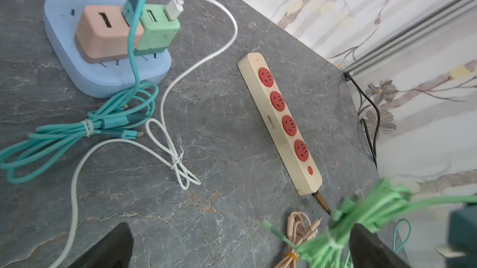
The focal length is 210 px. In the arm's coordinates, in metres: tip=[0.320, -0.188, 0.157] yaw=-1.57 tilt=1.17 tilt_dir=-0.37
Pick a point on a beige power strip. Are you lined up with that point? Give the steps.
Beige power strip: at (287, 138)
Where the gripper would land, going straight down: (138, 247)
Error right in the picture: about 0.188 m
Error up in the picture: about 0.150 m
Picture right, in the arm's axes = (cos(yaw), sin(yaw)) = (cos(-1.57), sin(-1.57)) = (0.001, -1.000)
Picture up, in the arm's axes = (-sin(yaw), cos(yaw)) = (1.000, 0.001)
Move = error right * picture right + error up * picture up = 0.188 * (0.001, -1.000) + 0.150 * (1.000, 0.001) = (0.150, -0.188) m
New position = tip + move = (0.320, -0.188) + (0.150, -0.188) = (0.470, -0.376) m
Distance to move = sqrt(0.150^2 + (-0.188)^2) = 0.241 m
Lined up (within 0.02 m)? 0.241 >= 0.02, so no
